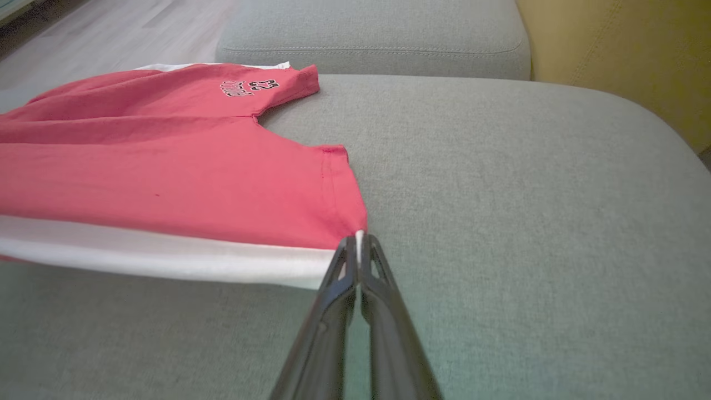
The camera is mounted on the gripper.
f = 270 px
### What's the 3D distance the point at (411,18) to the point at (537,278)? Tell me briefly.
approx 17.5 inches

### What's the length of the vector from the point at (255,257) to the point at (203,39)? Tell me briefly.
Around 58.6 inches.

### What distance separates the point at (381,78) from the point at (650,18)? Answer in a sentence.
It comes to 12.8 inches.

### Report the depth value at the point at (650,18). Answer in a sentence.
That's 11.6 inches.

